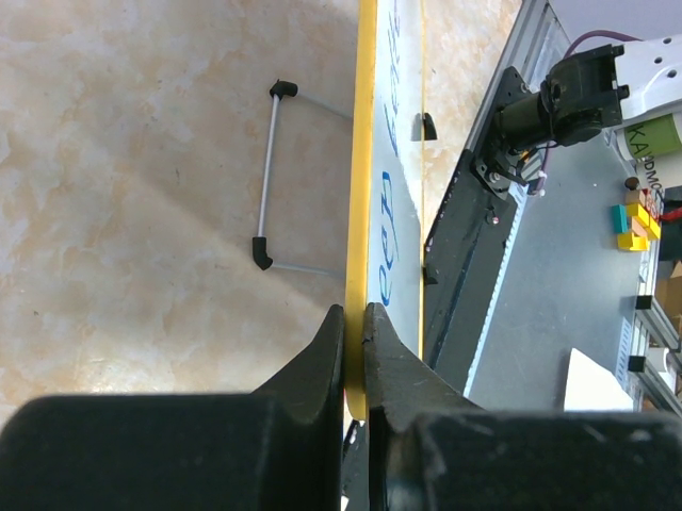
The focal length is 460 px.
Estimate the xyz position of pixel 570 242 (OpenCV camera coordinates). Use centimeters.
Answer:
(34.8, -2.0, 68.3)

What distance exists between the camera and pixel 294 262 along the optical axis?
36.9cm

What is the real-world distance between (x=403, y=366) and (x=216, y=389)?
254 millimetres

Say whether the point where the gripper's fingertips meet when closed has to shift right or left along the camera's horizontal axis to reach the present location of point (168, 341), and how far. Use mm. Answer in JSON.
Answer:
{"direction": "left", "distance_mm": 117}

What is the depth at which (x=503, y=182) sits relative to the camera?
1.878ft

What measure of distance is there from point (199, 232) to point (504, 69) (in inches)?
19.70

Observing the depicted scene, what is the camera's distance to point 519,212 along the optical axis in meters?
0.598

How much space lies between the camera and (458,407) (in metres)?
0.077

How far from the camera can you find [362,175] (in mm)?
149

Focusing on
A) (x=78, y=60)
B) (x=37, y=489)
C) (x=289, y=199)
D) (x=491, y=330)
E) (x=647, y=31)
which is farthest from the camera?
(x=647, y=31)

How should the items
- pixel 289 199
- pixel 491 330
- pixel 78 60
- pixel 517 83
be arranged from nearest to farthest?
1. pixel 78 60
2. pixel 289 199
3. pixel 491 330
4. pixel 517 83

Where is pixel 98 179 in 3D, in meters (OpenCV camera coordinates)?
(-0.149, -0.047, 0.287)

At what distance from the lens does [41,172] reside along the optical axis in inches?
10.60

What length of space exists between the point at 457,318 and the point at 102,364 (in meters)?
0.340

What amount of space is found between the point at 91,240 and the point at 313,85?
225 mm

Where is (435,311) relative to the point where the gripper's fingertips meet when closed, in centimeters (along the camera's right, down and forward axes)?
(9.2, 3.8, 32.0)

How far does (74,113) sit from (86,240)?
0.078m

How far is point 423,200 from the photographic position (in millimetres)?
474

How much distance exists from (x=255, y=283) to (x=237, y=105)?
0.449 feet

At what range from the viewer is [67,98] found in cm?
28.3

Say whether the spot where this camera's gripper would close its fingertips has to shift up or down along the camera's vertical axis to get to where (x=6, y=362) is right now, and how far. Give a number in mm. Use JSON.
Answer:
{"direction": "down", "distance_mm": 38}

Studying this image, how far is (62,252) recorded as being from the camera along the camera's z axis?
271 mm

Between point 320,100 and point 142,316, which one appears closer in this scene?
point 142,316

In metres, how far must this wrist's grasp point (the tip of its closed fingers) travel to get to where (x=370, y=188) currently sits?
0.042

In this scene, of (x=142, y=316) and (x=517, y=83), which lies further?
(x=517, y=83)

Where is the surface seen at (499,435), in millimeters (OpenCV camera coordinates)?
(11, 13, 33)

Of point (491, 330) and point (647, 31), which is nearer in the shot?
point (491, 330)
